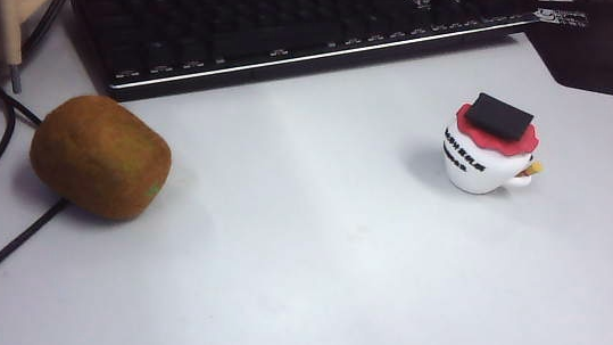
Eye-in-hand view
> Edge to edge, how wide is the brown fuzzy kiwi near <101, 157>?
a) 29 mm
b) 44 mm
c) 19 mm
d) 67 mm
d
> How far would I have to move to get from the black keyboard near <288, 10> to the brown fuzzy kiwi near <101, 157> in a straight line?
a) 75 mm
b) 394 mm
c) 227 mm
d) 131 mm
c
